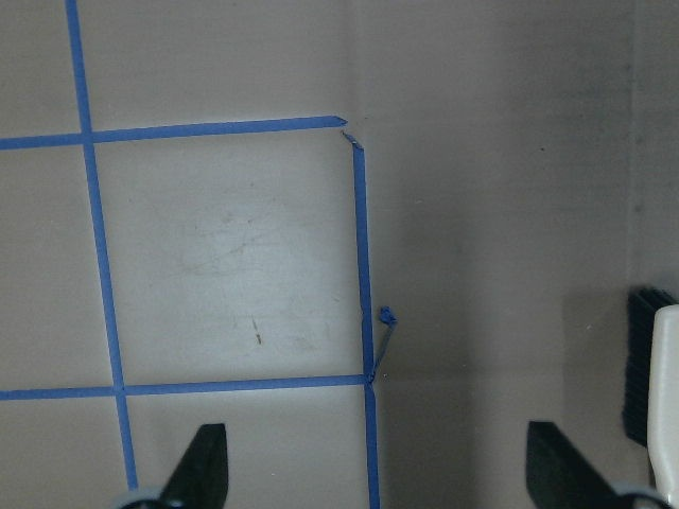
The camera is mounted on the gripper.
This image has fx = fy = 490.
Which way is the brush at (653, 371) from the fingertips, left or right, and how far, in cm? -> Right by 24.1 centimetres.
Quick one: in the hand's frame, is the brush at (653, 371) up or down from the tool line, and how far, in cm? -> Down by 6.4 centimetres.
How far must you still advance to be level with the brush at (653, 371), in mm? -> 239 millimetres.
